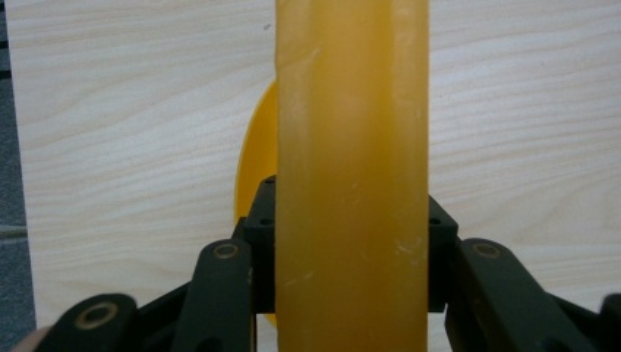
The spot at pixel column 270, row 71 — depth?
19.7 cm.

Which sits closer to the camera, the spot at pixel column 380, row 135 or the spot at pixel column 95, row 30, in this frame?
The spot at pixel column 380, row 135.

Find the depth of the spot at pixel column 211, row 21.
19.9 cm.

If I'm looking through this camera, how far away is the spot at pixel column 235, row 277?
6.6 cm.

Guess how far the spot at pixel column 488, row 93 is from the lens.
19.9 cm.

depth of the spot at pixel column 192, row 137
19.3 cm.

need distance the spot at pixel column 211, row 21 to the spot at pixel column 380, row 135
17.8 cm.

Not the pixel distance, the real one: how far is the spot at pixel column 192, row 137 from the spot at pixel column 488, row 93?
18.6 cm.

